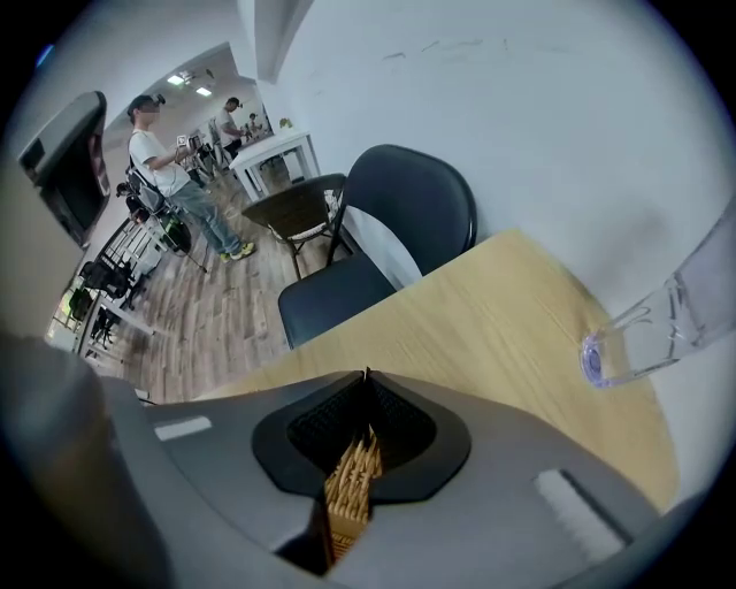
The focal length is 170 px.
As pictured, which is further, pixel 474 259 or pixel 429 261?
pixel 429 261

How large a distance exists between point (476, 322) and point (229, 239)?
1.883m

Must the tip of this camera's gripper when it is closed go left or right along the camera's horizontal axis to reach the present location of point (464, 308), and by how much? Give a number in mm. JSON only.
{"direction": "right", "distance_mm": 101}

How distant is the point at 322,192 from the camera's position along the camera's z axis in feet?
2.122

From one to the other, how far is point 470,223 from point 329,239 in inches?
50.01

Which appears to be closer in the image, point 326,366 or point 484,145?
point 326,366

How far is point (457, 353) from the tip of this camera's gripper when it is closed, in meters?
0.092

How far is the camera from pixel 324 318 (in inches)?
21.14

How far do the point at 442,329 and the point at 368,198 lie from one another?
39.6cm

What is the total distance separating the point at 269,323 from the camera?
1.006 meters

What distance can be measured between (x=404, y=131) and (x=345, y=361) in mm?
450

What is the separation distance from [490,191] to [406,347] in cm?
26.8

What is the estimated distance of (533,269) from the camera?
0.169 meters

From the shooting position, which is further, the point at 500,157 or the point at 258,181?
the point at 258,181

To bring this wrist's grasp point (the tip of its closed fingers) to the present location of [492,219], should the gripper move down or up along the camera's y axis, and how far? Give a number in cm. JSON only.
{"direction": "up", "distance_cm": 16.6}

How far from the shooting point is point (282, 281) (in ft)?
3.900

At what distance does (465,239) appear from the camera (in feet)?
0.772

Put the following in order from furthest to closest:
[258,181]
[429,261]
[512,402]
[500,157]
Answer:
[258,181]
[429,261]
[500,157]
[512,402]

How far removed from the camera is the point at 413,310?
6.77 inches

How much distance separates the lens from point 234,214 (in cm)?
197.6

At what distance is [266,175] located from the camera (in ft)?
8.464

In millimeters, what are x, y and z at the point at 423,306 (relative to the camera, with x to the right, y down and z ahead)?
(53, 20, 172)

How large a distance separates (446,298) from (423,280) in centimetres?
3.3

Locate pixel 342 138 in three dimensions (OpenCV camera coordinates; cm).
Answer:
(-12.1, -60.2, 56.9)

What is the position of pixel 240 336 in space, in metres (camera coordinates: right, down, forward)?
(-0.877, 0.333, 0.972)

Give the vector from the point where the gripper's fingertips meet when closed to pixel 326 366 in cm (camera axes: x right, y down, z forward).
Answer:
(-3.7, 2.4, 4.9)

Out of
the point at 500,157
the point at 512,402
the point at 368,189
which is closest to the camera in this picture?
the point at 512,402
